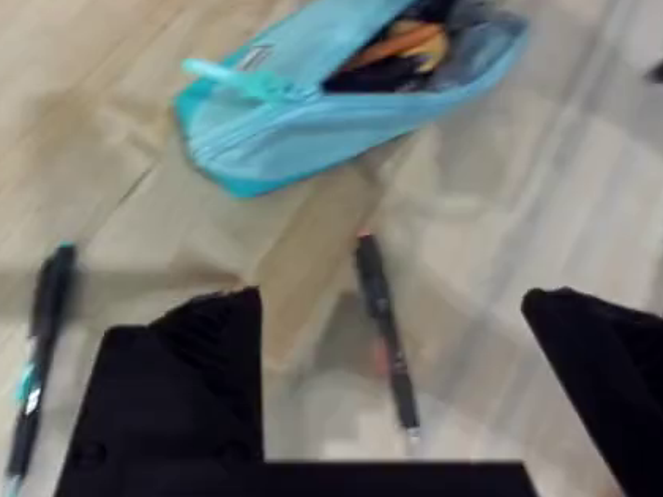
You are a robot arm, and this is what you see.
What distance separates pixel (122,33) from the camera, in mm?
roughly 356 mm
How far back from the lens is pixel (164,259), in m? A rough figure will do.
roughly 0.34 m
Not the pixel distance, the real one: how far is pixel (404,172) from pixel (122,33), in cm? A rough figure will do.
roughly 21 cm
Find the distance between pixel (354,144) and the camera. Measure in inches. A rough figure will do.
roughly 14 in
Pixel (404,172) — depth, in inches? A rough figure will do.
roughly 16 in
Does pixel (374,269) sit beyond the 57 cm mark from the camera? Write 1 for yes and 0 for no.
0
